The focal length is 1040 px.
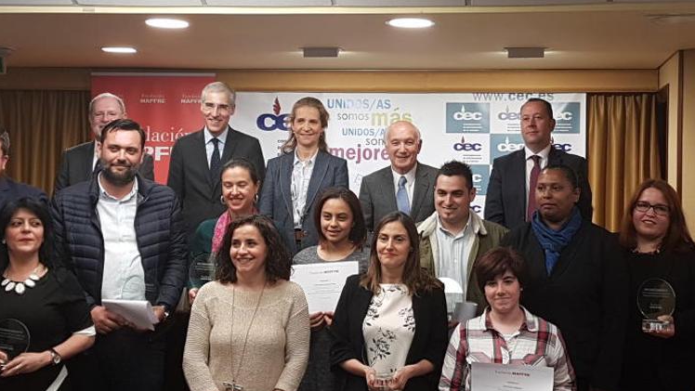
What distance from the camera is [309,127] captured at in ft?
18.0

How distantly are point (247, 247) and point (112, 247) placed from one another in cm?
78

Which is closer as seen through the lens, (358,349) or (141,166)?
(358,349)

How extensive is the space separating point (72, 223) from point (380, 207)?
1.55 meters

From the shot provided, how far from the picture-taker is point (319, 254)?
470 cm

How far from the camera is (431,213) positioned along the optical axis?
17.4ft

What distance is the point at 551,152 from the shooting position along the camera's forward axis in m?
5.50

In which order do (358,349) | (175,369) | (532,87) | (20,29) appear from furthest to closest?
(532,87) > (20,29) > (175,369) > (358,349)

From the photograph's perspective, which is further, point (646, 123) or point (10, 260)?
point (646, 123)

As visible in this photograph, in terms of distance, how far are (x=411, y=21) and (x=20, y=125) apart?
14.4 feet

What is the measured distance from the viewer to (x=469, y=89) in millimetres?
8140

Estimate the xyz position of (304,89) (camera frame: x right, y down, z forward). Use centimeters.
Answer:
(-34, -84, 828)

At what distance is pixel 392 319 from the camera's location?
14.2ft

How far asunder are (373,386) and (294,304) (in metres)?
0.48

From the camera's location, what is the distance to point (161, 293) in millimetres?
4760

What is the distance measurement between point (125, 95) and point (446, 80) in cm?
257

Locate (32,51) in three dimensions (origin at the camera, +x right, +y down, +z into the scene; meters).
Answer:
(-2.25, -1.03, 7.42)

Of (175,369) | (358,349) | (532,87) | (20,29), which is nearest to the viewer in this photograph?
(358,349)

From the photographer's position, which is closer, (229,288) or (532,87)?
(229,288)

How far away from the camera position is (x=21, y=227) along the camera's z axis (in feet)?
14.5

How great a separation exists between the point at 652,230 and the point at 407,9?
1.83 m

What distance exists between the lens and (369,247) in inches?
186

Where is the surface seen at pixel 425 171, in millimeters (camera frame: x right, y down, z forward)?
(406, -126, 5425)
